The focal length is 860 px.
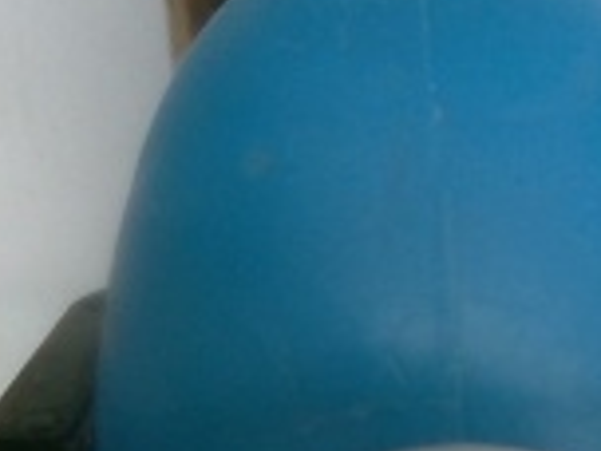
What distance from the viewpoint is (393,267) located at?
0.232 ft

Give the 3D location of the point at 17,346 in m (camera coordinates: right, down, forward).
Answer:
(-0.129, 0.055, 0.389)

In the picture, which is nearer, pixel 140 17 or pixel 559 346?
pixel 559 346

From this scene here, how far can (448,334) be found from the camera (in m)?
0.068

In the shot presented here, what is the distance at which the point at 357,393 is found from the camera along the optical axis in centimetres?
6.8

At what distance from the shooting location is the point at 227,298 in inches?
2.90

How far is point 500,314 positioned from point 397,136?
0.060ft

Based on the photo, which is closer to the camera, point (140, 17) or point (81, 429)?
point (81, 429)

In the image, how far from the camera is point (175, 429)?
72 millimetres

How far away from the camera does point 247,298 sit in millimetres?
73

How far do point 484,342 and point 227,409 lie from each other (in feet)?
0.071

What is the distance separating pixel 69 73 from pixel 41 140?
0.104 feet

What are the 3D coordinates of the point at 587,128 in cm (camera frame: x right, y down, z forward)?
(2.6, -0.9, 7.8)

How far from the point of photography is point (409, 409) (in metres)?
0.067

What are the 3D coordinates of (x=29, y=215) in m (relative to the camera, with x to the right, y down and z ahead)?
(-0.120, -0.004, 0.383)

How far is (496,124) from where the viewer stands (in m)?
0.076

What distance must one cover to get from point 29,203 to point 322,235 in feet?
1.090

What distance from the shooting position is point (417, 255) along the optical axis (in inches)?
2.80

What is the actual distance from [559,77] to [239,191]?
31 mm
